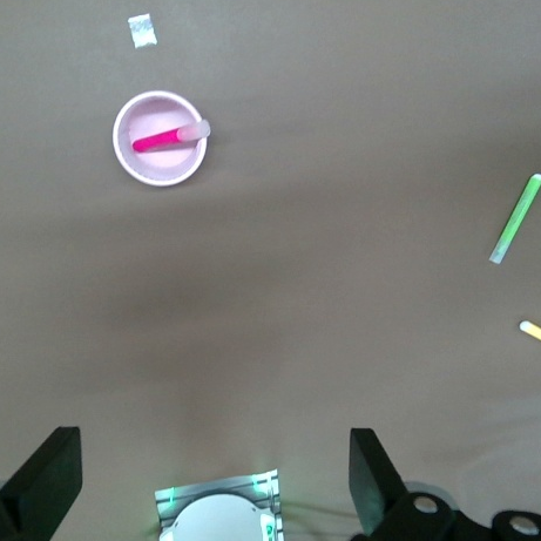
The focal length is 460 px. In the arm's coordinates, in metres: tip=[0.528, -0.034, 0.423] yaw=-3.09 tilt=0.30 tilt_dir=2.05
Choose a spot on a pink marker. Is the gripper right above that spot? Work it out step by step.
Pink marker: pixel (197, 130)
Spot straight below the gripper: (193, 193)
Error right in the image ≈ 0.006 m
Error up in the image ≈ 0.083 m
Image right, in the arm's axes = (cos(yaw), sin(yaw)) = (cos(-3.09), sin(-3.09)) = (-0.999, -0.052)
Image up, in the arm's axes = (-sin(yaw), cos(yaw)) = (0.052, -0.999)
Move = error right * image right + error up * image up = 0.006 * (-0.999, -0.052) + 0.083 * (0.052, -0.999) = (-0.002, -0.083) m
New position = tip + move = (0.528, -0.034) + (-0.002, -0.083) = (0.526, -0.117) m
Length of the move = sqrt((-0.002)^2 + (-0.083)^2) = 0.083 m
Lined up (within 0.02 m)? 0.083 >= 0.02, so no
